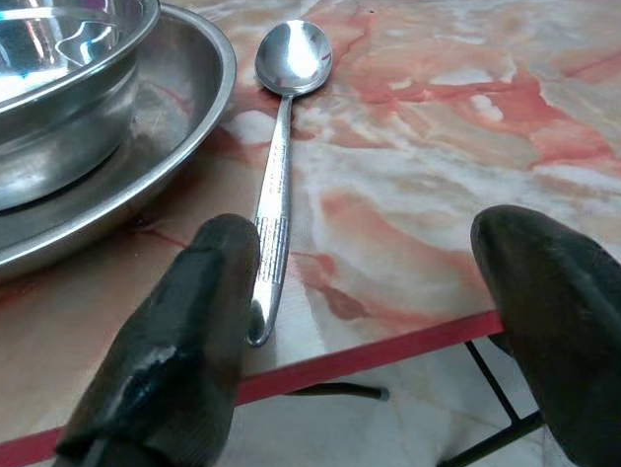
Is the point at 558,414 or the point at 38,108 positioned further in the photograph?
the point at 38,108

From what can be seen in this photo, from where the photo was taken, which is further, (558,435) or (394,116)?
(394,116)

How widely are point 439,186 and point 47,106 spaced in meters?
0.131

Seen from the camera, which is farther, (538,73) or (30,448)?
(538,73)

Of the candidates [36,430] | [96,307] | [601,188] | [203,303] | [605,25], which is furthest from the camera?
[605,25]

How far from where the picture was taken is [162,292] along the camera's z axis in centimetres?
6.4

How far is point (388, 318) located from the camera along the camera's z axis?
0.117 m

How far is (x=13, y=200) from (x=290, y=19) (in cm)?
21.8

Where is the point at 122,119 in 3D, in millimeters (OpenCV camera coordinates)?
(-71, -43, 150)

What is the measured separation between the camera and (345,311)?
11.8 cm

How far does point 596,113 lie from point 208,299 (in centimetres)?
20.9

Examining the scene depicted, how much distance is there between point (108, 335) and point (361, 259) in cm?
7.9

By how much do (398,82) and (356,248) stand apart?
0.392 ft

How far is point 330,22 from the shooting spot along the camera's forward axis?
0.894 ft

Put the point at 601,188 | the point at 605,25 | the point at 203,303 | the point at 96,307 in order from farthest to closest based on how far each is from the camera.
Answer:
the point at 605,25 → the point at 601,188 → the point at 96,307 → the point at 203,303

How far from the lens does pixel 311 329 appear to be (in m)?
0.114

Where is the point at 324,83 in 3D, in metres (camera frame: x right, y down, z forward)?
(0.007, -0.079, 0.212)

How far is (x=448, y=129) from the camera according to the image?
182 mm

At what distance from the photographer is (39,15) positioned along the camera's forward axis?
17.3cm

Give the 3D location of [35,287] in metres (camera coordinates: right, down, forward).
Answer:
(-0.087, 0.017, 0.126)

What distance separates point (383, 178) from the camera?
0.521ft

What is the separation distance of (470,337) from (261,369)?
65mm

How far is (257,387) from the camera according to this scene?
0.109 metres
